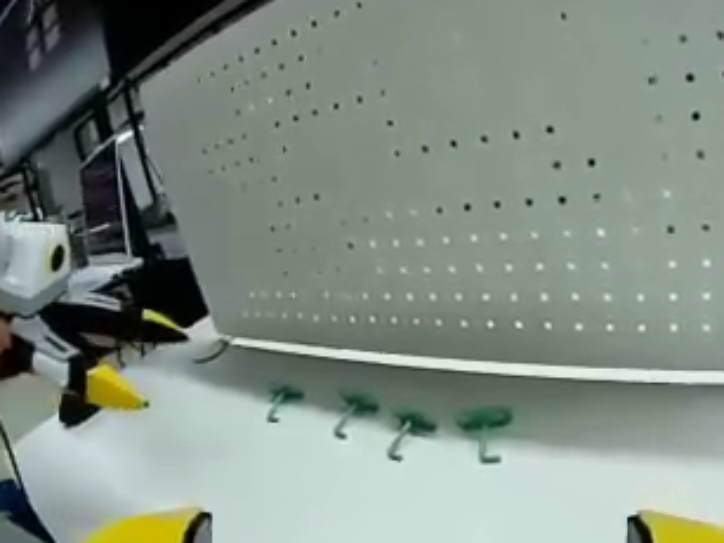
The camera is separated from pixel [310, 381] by 51.5 cm.
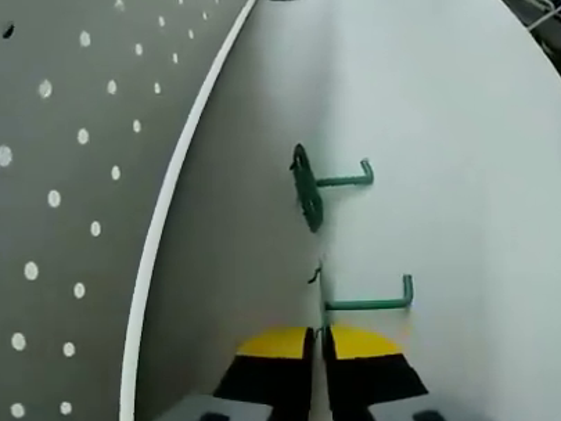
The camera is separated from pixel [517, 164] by 14.9 cm.
